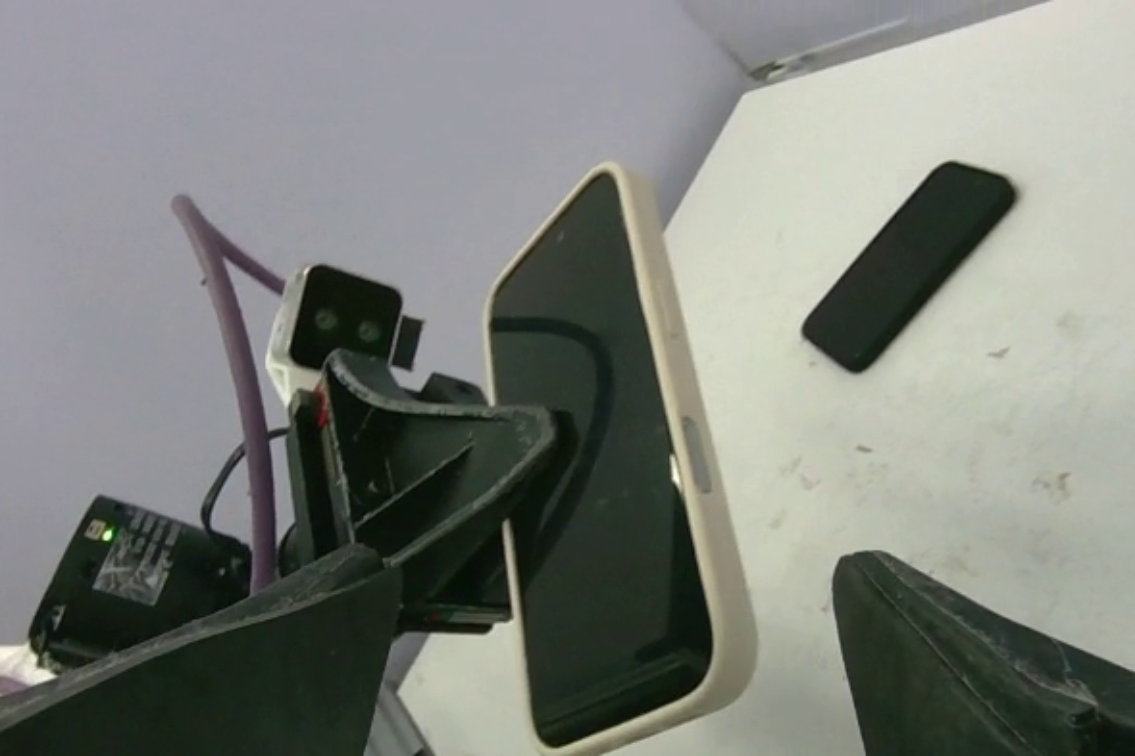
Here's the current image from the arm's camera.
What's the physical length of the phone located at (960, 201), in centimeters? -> 14.9 centimeters
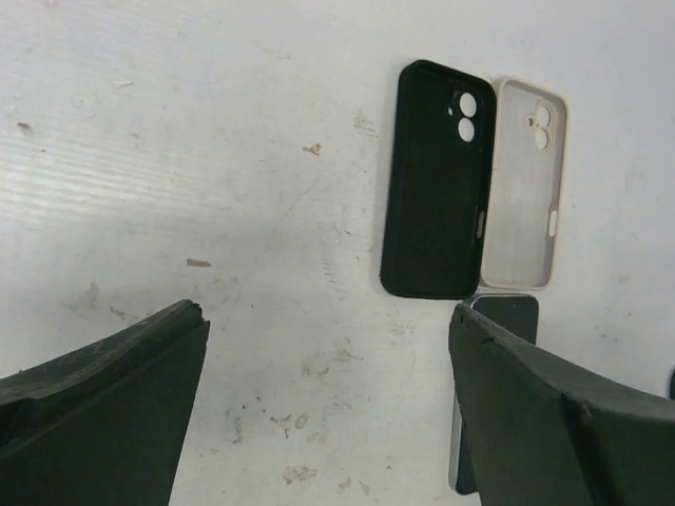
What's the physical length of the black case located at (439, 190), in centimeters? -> 15.2 centimeters
